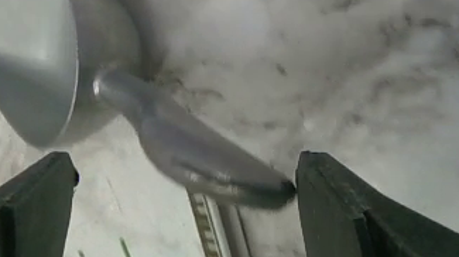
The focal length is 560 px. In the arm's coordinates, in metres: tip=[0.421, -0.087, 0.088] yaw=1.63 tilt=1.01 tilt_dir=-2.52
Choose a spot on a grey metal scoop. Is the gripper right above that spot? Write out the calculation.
Grey metal scoop: pixel (52, 45)
Spot straight below the gripper: (314, 130)
Offset right in the picture ≈ -0.095 m
Offset up in the picture ≈ 0.032 m
Picture right, in the arm's axes = (cos(yaw), sin(yaw)) = (cos(1.63), sin(1.63)) = (-0.059, 0.998)
Picture up, in the arm's axes = (-sin(yaw), cos(yaw)) = (-0.998, -0.059)
Move = offset right × picture right + offset up × picture up = -0.095 × (-0.059, 0.998) + 0.032 × (-0.998, -0.059) = (-0.026, -0.097) m
Goal = tip + move = (0.421, -0.087) + (-0.026, -0.097) = (0.395, -0.184) m
Distance to move = √((-0.026)² + (-0.097)²) = 0.100 m
Lined up (within 0.02 m)? 0.100 ≥ 0.02, so no
